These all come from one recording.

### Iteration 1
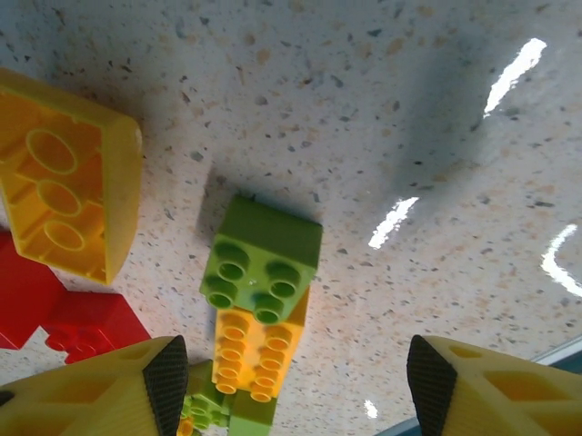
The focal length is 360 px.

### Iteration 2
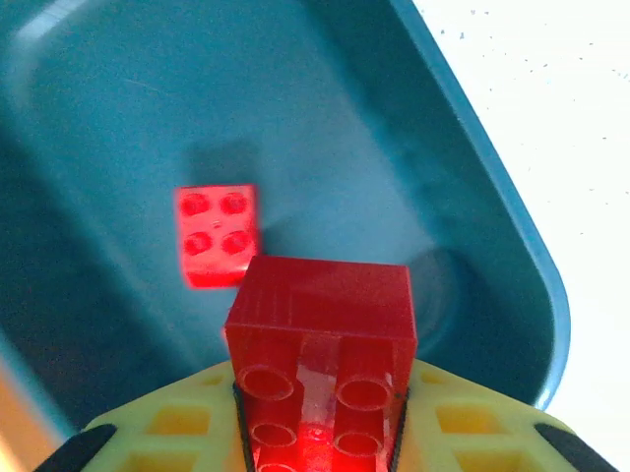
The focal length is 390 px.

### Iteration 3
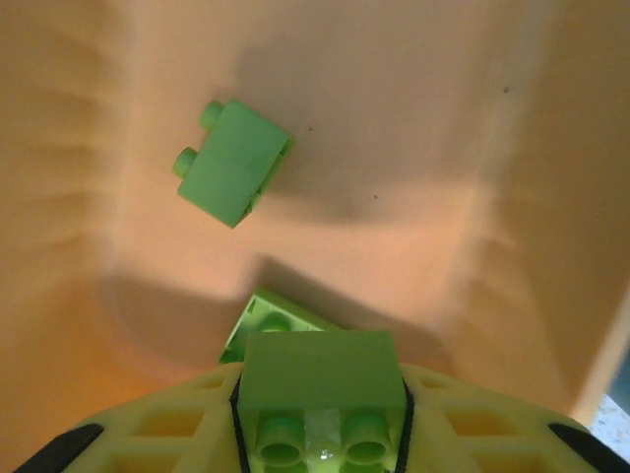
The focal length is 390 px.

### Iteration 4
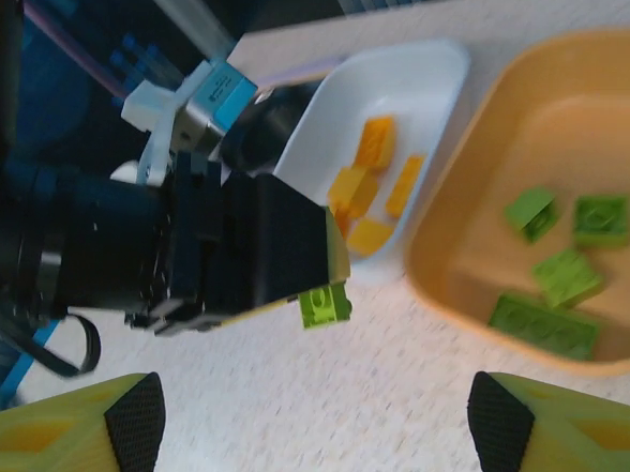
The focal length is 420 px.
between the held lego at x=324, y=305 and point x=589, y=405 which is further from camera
I'd go with the held lego at x=324, y=305.
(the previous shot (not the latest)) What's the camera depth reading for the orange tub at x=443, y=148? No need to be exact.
Looks like 14 cm.
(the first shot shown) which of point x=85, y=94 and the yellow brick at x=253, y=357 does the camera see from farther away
Looks like the yellow brick at x=253, y=357.
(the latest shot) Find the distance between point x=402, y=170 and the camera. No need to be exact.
40 cm from the camera.
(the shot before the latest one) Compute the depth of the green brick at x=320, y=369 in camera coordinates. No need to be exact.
The depth is 8 cm.
